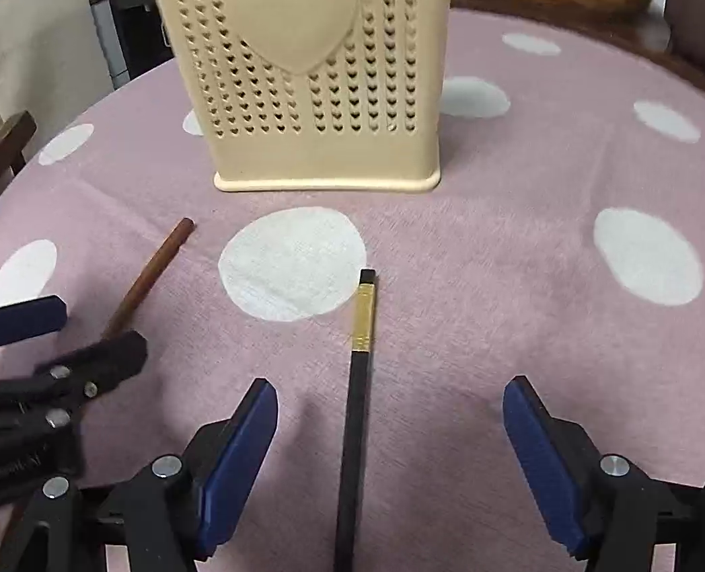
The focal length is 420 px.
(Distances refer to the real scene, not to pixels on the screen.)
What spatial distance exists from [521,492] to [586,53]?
477 mm

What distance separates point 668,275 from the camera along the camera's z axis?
166 millimetres

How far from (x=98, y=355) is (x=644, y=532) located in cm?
16.5

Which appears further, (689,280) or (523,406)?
(689,280)

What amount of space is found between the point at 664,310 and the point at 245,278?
199 mm

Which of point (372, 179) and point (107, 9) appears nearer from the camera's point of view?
point (372, 179)

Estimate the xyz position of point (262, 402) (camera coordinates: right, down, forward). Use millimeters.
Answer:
(-25, 31, 108)

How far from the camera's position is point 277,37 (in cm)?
15.7

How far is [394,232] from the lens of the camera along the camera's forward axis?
0.199 m

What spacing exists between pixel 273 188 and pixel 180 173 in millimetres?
79

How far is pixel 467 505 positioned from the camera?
119mm

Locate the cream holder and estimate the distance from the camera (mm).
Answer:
(315, 66), 168 mm

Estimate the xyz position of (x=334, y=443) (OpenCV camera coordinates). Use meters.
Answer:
(-0.007, 0.055, 0.137)

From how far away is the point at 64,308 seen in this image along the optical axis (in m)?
0.179

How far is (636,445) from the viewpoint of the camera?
0.393 feet

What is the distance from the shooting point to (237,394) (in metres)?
0.153

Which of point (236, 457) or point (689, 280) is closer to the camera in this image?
point (236, 457)

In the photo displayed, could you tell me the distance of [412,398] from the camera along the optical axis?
14.6cm
